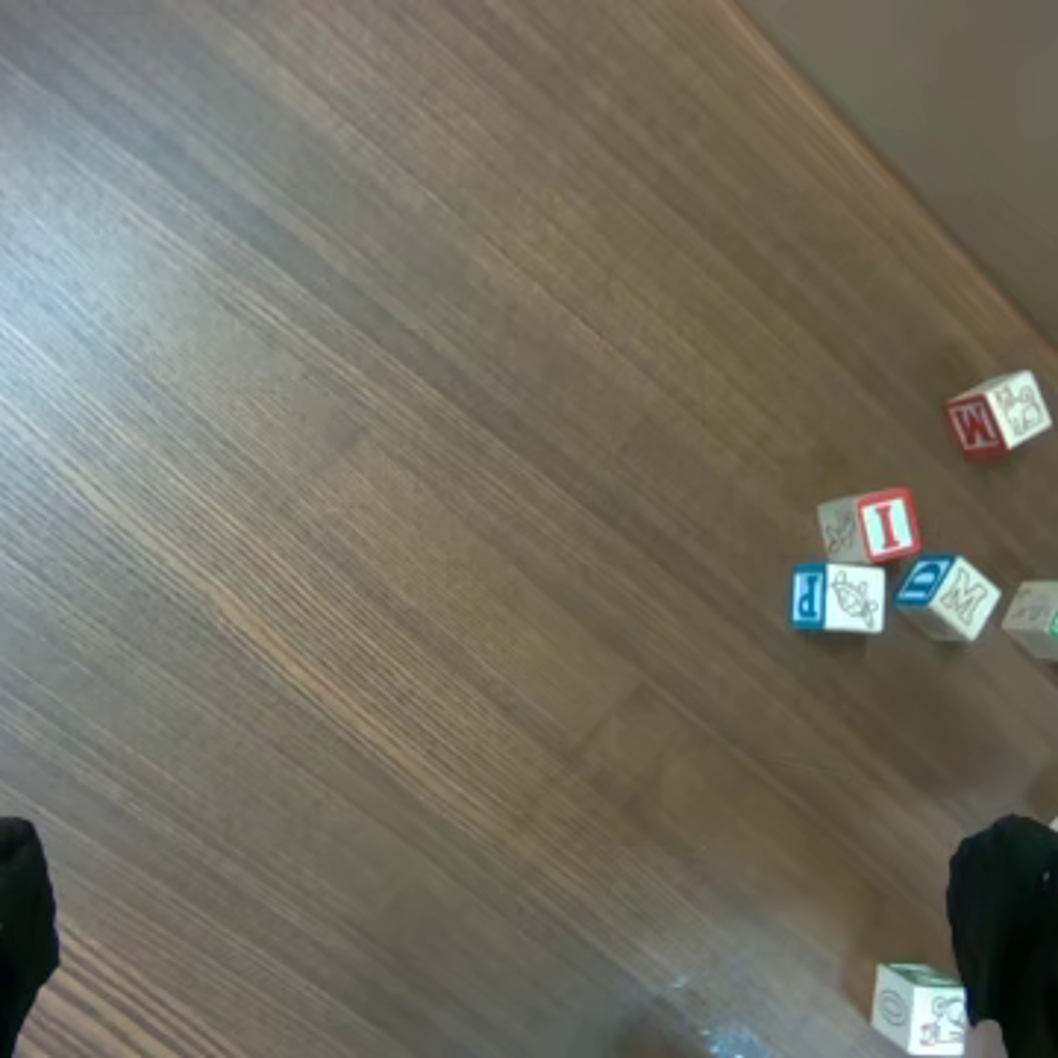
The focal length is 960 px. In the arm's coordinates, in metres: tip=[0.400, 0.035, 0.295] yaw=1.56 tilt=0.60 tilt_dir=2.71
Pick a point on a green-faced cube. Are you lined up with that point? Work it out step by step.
Green-faced cube: at (1056, 621)
Going straight down, the gripper lands at: (314, 673)
Offset right in the image ~ 0.349 m
Offset up in the image ~ 0.025 m
Image right, in the arm's axes = (cos(yaw), sin(yaw)) = (cos(1.56), sin(1.56)) = (0.011, 1.000)
Image up, in the arm's axes = (-sin(yaw), cos(yaw)) = (-1.000, 0.011)
Move = offset right * image right + offset up * image up = 0.349 * (0.011, 1.000) + 0.025 * (-1.000, 0.011) = (-0.021, 0.349) m
New position = tip + move = (0.400, 0.035) + (-0.021, 0.349) = (0.379, 0.384) m
Distance to move = sqrt((-0.021)**2 + 0.349**2) = 0.350 m
Lined up (within 0.02 m)? 0.350 >= 0.02, so no
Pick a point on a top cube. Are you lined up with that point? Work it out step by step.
Top cube: at (997, 412)
Going straight down, the gripper lands at: (314, 673)
Offset right in the image ~ 0.318 m
Offset up in the image ~ 0.125 m
Image right, in the arm's axes = (cos(yaw), sin(yaw)) = (cos(1.56), sin(1.56)) = (0.011, 1.000)
Image up, in the arm's axes = (-sin(yaw), cos(yaw)) = (-1.000, 0.011)
Move = offset right * image right + offset up * image up = 0.318 * (0.011, 1.000) + 0.125 * (-1.000, 0.011) = (-0.122, 0.319) m
New position = tip + move = (0.400, 0.035) + (-0.122, 0.319) = (0.278, 0.354) m
Distance to move = sqrt((-0.122)**2 + 0.319**2) = 0.342 m
Lined up (within 0.02 m)? 0.342 >= 0.02, so no
